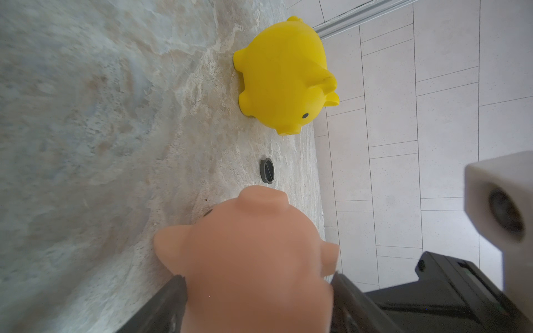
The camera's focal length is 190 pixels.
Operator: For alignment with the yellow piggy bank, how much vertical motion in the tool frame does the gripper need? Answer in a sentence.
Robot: Shift 8.2 cm up to line up.
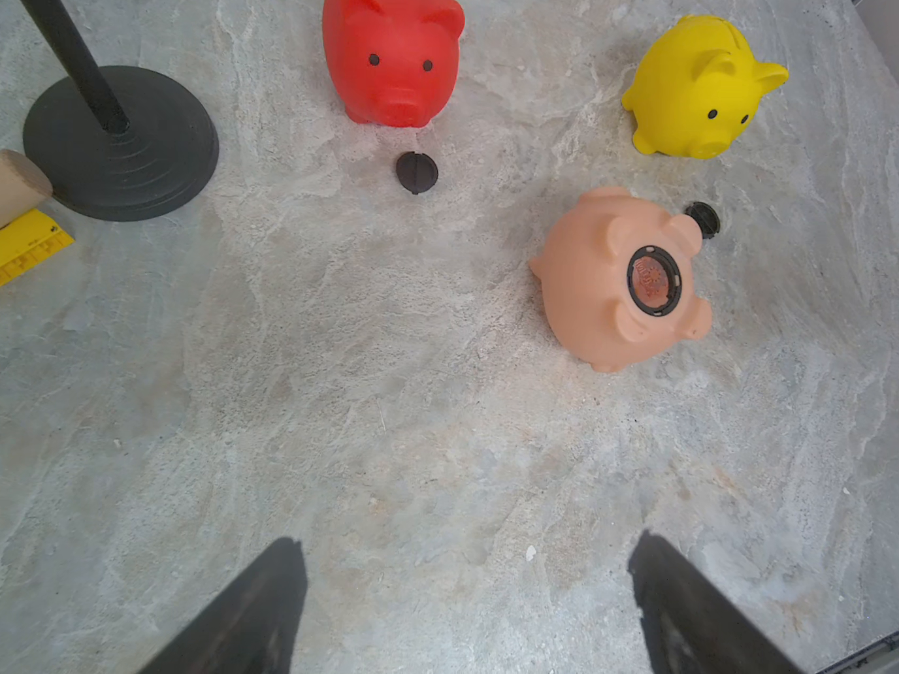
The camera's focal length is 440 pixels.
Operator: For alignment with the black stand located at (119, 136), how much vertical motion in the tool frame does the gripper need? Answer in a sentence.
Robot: Shift 4.9 cm up to line up.
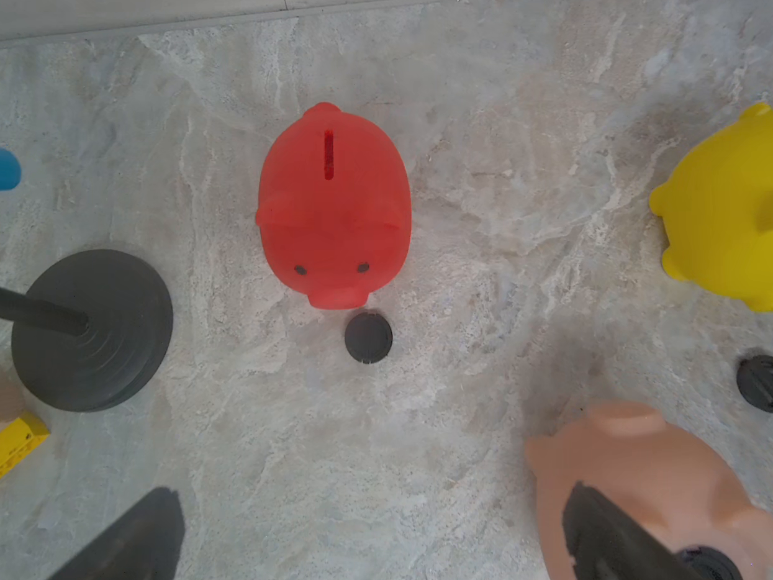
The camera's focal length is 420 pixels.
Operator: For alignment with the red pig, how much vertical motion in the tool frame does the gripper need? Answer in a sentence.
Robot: Shift 1.3 cm up to line up.
